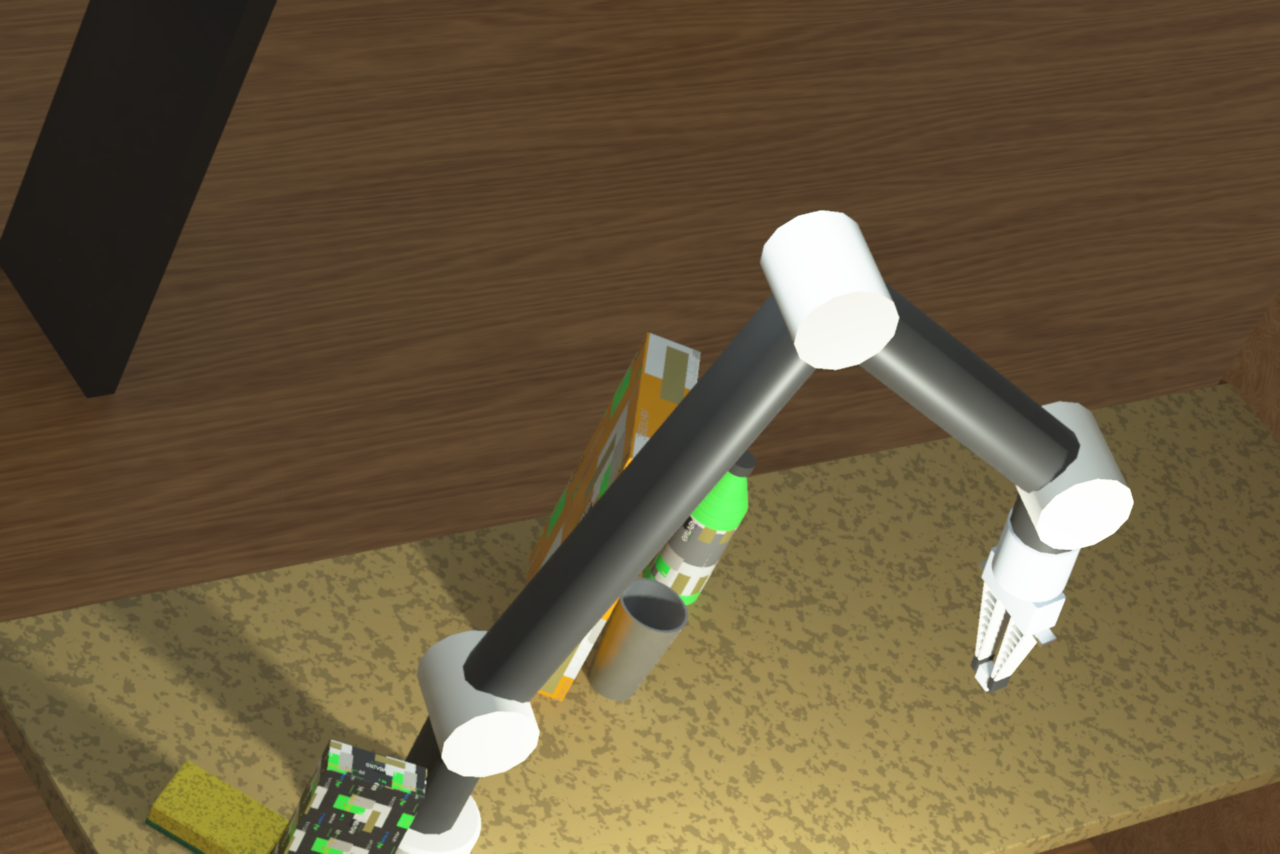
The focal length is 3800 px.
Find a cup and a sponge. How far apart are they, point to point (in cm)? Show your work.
Cup: at (636, 637), depth: about 367.7 cm
Sponge: at (214, 816), depth: about 339.1 cm
Difference in the image plane: about 40.3 cm
Depth difference = 367.7 - 339.1 = 28.6 cm
Total distance = sqrt(difference in the image plane^2 + depth difference^2) = sqrt(40.3^2 + 28.6^2) = 49.4 cm
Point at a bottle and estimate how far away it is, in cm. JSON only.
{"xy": [704, 534], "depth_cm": 381.9}
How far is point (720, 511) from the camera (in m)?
3.80
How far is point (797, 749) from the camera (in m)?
3.80
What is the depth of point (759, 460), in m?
5.16
